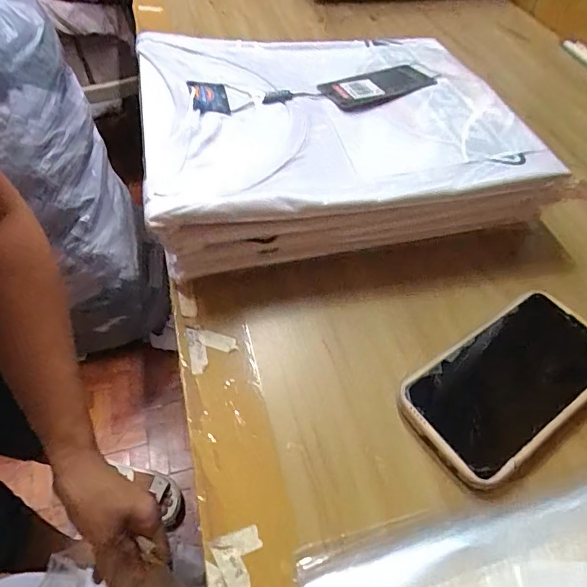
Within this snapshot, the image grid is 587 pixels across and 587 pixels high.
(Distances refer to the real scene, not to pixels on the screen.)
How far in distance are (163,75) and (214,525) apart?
0.35 meters

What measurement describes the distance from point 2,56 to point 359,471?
0.84m

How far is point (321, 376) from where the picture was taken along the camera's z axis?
0.32 m

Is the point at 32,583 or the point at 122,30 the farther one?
the point at 122,30

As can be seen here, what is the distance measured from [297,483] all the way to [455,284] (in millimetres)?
204

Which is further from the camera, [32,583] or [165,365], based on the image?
[165,365]

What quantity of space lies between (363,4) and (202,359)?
648mm

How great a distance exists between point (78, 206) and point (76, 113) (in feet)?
0.62

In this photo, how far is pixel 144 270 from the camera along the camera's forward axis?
4.089 ft

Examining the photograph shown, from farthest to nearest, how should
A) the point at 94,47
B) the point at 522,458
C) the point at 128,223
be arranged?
the point at 94,47
the point at 128,223
the point at 522,458

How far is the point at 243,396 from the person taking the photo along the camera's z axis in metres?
0.30

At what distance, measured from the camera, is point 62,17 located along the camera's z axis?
50.49 inches

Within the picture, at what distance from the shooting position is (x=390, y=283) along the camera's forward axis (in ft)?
1.21

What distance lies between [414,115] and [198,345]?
0.27 metres

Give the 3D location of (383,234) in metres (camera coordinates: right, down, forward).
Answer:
(0.072, -0.047, 0.363)

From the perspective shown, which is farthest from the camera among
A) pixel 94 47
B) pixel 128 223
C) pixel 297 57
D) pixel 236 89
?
pixel 94 47

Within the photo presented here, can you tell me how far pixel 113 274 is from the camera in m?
1.11

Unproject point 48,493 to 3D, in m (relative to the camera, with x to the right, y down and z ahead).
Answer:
(-0.554, 0.453, 1.026)

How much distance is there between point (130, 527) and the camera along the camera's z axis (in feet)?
1.11

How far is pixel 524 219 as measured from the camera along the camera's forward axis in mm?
404

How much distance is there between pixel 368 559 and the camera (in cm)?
24.3

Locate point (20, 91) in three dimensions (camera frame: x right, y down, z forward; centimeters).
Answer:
(-46.2, -34.2, 76.6)

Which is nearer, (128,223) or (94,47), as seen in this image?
(128,223)
